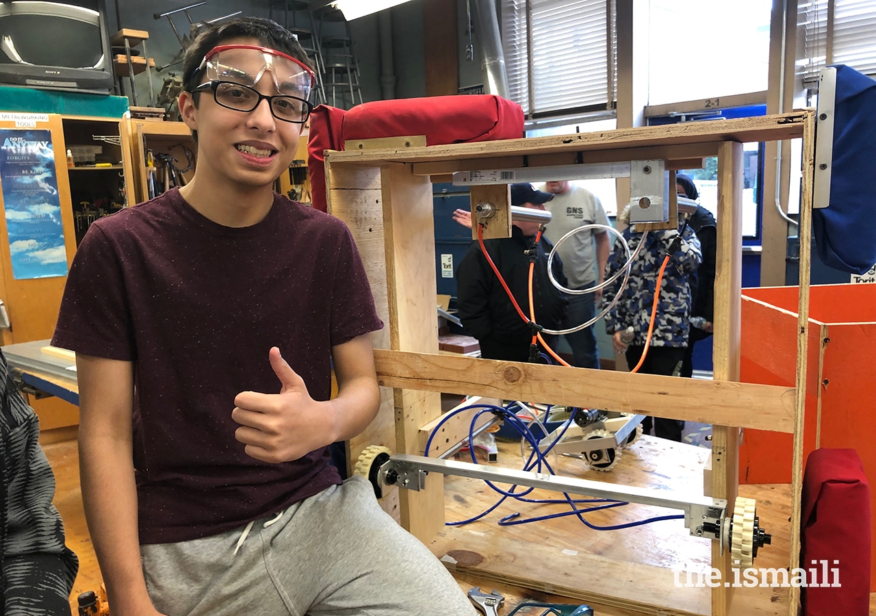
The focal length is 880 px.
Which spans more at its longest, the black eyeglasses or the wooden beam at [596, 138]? the wooden beam
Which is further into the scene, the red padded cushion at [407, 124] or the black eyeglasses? the red padded cushion
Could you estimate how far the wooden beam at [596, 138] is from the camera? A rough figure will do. 110cm
